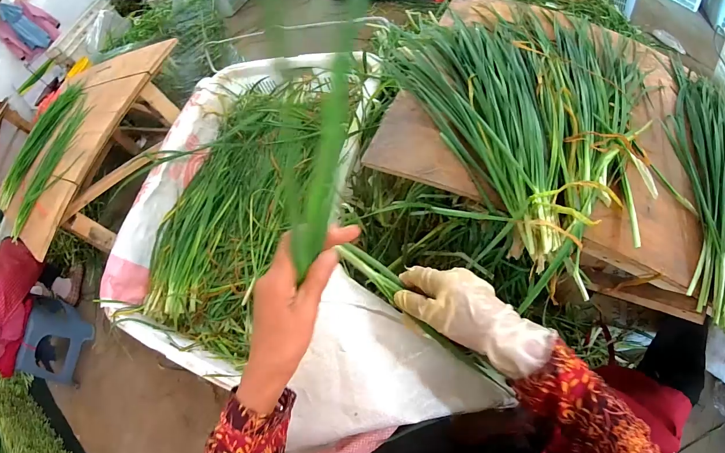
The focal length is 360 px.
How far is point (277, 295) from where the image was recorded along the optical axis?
0.844 ft

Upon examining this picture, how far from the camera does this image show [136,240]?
65.3 centimetres

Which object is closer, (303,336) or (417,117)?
(303,336)

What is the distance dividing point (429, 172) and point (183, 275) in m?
0.530

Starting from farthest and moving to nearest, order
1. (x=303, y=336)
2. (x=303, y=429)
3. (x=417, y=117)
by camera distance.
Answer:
(x=417, y=117) → (x=303, y=429) → (x=303, y=336)

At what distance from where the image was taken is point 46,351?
3.415 feet

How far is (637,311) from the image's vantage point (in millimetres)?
628

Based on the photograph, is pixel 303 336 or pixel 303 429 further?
pixel 303 429

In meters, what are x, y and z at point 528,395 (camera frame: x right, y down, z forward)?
(0.147, 0.139, 0.256)

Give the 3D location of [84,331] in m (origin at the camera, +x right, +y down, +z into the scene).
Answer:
(-1.049, 0.365, 0.988)

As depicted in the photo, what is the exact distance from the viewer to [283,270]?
10.25 inches

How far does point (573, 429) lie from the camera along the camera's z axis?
0.764ft

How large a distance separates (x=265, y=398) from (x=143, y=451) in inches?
37.97

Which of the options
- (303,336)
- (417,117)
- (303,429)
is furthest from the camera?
(417,117)

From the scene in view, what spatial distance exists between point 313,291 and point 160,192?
618 millimetres

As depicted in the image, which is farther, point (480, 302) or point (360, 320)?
point (360, 320)

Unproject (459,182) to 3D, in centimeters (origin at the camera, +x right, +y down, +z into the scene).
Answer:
(11.3, -5.3, 40.2)

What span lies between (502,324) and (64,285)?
1.523 m

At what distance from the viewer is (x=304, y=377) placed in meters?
0.353

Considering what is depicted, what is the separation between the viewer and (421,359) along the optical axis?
1.223ft

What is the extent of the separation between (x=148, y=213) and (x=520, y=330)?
74.5 cm

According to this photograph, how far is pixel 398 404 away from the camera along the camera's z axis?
33.0cm

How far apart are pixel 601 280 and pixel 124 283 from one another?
852mm
